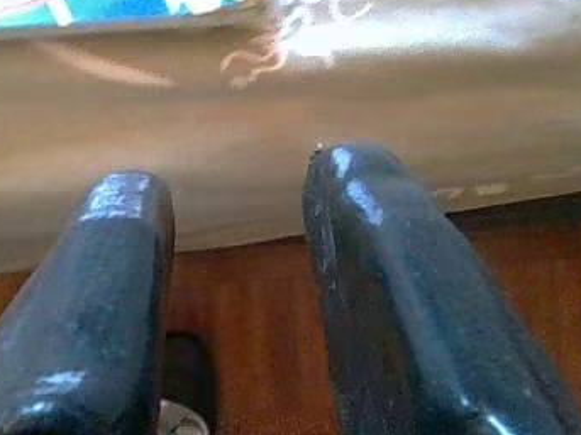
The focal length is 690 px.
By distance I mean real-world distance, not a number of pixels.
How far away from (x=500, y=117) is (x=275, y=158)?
0.299 ft

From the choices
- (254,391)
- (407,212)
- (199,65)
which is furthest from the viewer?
(254,391)

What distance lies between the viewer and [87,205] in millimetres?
80

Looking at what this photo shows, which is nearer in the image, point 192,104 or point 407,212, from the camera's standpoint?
point 407,212

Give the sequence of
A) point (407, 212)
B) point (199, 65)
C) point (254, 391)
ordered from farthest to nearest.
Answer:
point (254, 391)
point (199, 65)
point (407, 212)

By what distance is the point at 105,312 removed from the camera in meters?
0.061

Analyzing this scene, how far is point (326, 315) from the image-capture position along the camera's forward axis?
0.088 metres

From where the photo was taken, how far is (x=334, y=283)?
8.3 centimetres

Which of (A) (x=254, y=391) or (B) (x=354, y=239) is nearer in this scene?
(B) (x=354, y=239)

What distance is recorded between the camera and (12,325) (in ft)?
0.200

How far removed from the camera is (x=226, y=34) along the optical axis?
23.6cm

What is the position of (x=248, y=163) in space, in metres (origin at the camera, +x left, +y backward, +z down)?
(0.018, -0.270, -0.021)

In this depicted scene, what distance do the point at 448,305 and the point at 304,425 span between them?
772 mm

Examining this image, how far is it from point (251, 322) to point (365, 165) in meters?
0.727

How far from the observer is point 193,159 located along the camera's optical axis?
262mm

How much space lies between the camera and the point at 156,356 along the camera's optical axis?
0.064m

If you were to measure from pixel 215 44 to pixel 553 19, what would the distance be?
12.0 cm

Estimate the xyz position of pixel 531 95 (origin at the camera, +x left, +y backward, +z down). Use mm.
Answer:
(-92, -274, -47)

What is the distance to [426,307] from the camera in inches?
2.52

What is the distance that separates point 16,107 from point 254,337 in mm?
595

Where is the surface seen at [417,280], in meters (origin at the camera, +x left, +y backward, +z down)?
(-0.012, -0.067, 0.006)

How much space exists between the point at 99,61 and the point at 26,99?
0.030m

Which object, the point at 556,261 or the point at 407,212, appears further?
the point at 556,261
